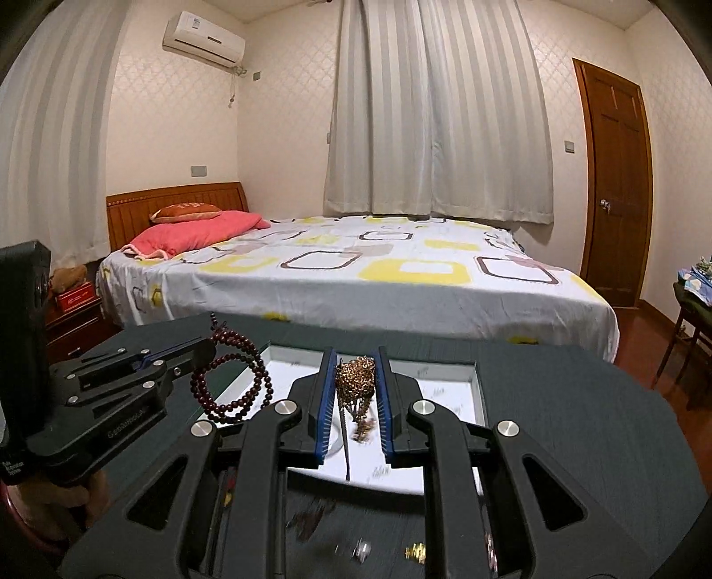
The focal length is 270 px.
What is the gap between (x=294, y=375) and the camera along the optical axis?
15.77 inches

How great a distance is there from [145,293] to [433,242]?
115.4 centimetres

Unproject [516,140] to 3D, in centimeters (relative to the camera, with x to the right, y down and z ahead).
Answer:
(109.3, -99.7, 143.1)

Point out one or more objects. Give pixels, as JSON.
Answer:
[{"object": "bead strand", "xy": [232, 387]}, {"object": "bunched gold chain", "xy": [353, 379]}]

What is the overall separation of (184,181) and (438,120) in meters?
1.884

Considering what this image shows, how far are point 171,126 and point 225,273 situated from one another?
1621 mm

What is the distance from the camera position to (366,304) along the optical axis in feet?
1.940

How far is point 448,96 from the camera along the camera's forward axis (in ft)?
4.772

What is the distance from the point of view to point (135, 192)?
1.211 metres

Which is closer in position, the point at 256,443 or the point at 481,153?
the point at 256,443

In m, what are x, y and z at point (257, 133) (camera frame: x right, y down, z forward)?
(-0.855, -1.345, 2.018)

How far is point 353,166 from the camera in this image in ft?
6.068

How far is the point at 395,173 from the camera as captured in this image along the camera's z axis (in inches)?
69.45

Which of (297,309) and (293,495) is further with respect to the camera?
(297,309)

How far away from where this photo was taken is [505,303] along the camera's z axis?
1.641 feet

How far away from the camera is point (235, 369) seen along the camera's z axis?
1.396 feet

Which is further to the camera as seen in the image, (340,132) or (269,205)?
(269,205)

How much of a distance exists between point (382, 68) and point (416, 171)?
841 millimetres
